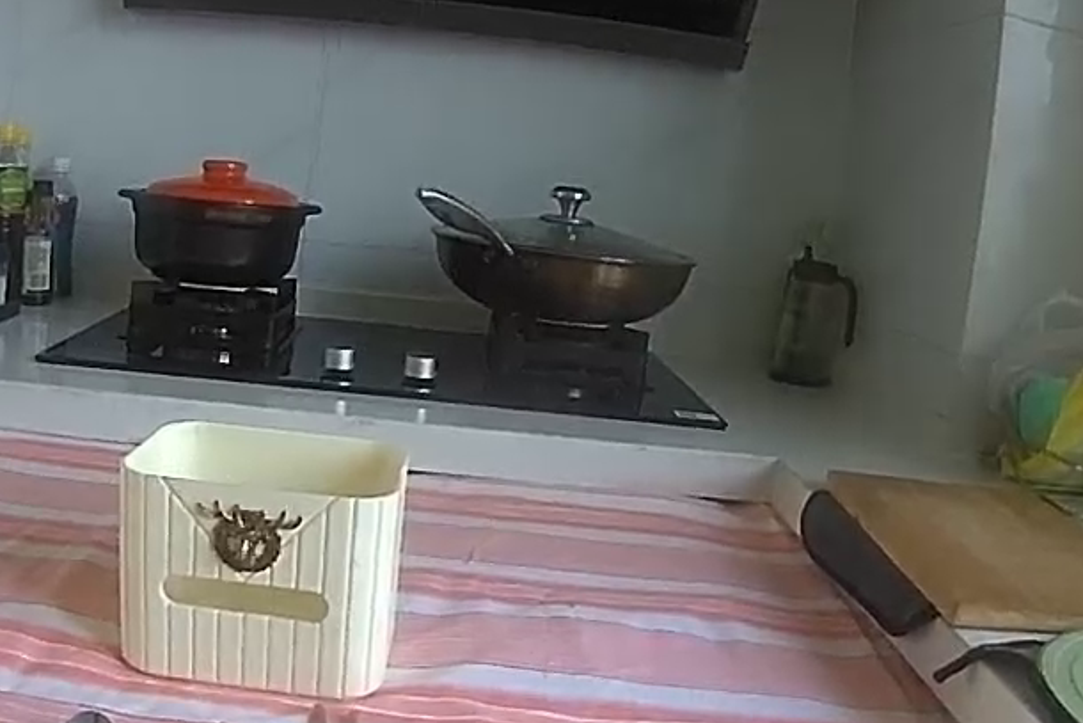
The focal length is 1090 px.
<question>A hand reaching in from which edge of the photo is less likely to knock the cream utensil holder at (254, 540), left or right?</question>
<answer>right</answer>
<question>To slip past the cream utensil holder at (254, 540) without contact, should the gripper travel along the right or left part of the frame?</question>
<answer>right</answer>
